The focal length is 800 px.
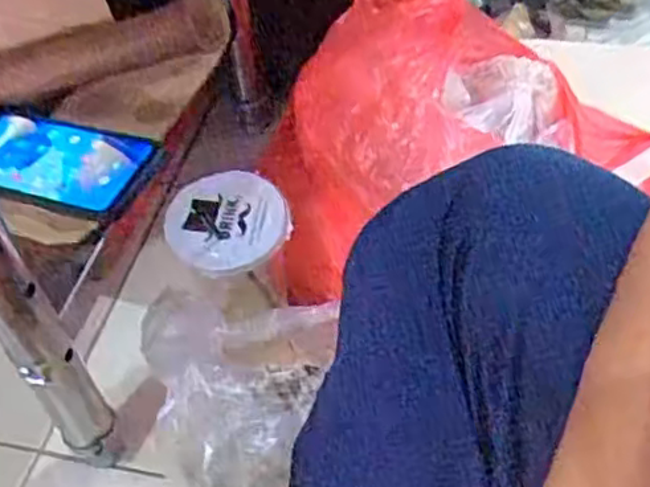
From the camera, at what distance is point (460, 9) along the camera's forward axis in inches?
24.15

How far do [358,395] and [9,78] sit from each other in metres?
0.46

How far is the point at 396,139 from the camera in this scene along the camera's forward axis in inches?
22.36

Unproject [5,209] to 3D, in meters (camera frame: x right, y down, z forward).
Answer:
(-0.237, -0.025, 0.594)

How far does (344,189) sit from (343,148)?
3.6cm

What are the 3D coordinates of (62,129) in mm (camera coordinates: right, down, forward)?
(-204, -89, 622)

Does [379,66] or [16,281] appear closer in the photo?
[16,281]

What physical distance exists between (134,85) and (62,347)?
23.8 cm

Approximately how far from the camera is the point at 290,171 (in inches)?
26.54

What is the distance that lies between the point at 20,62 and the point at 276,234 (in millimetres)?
312

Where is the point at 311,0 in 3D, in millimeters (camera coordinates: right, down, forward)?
(-14, -265, 869)

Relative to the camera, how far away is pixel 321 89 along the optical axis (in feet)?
1.98

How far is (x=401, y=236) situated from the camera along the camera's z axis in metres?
0.46

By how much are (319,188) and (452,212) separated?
21.9 centimetres

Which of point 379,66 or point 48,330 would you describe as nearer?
point 48,330

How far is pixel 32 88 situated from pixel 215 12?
20.8 cm

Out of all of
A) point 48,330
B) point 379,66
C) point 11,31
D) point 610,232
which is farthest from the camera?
point 11,31

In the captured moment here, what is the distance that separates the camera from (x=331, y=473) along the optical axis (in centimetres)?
45.5

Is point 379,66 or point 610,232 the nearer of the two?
point 610,232

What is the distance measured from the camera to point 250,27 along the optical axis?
0.91m

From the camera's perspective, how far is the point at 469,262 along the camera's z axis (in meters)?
0.45

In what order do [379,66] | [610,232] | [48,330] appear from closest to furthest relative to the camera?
[610,232] < [48,330] < [379,66]

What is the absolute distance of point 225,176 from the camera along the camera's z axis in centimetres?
59.2
